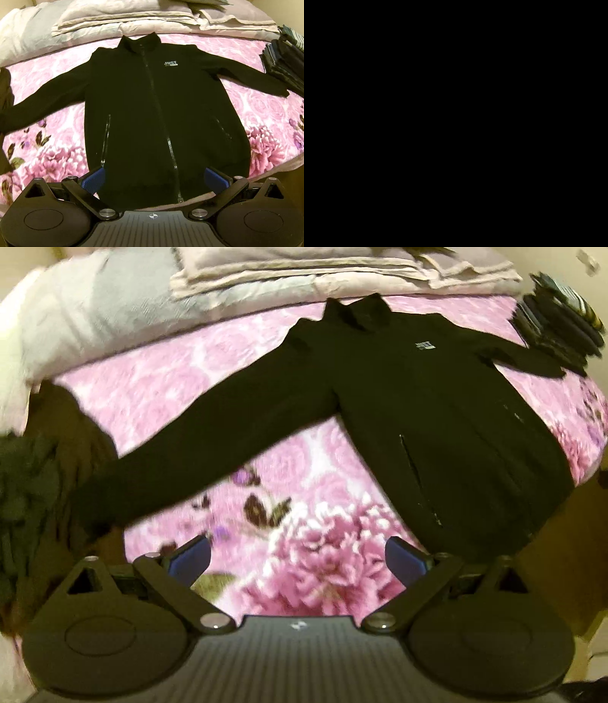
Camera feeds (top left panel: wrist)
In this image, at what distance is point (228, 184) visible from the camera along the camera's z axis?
0.084m

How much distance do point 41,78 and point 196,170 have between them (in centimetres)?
66.6

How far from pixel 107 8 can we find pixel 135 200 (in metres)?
0.799

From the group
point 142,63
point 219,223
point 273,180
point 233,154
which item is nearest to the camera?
point 219,223

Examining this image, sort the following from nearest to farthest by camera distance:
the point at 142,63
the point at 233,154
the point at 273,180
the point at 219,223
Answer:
the point at 219,223 → the point at 273,180 → the point at 233,154 → the point at 142,63

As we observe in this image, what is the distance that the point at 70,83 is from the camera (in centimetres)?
50.4

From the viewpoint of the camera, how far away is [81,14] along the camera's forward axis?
1.915ft

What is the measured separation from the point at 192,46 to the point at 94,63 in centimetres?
40.4

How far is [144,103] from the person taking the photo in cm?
47.5

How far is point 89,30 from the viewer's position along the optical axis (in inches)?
24.50

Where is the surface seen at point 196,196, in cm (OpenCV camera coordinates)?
(11.0, 18.2, 35.8)

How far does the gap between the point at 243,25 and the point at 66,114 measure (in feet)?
3.032

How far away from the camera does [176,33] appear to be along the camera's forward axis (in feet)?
2.205

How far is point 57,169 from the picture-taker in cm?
36.7

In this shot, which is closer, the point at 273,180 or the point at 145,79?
the point at 273,180

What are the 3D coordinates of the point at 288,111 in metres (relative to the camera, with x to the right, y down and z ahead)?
(0.555, -0.057, 0.469)

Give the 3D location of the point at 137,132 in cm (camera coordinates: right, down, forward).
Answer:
(-3.8, 2.4, 42.7)

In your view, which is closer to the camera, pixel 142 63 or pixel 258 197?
pixel 258 197

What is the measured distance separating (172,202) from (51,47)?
0.839 metres

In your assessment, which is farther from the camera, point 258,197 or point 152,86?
point 152,86

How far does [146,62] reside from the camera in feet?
1.858

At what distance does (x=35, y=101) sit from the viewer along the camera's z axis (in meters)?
0.458

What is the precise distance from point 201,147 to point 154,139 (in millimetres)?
126
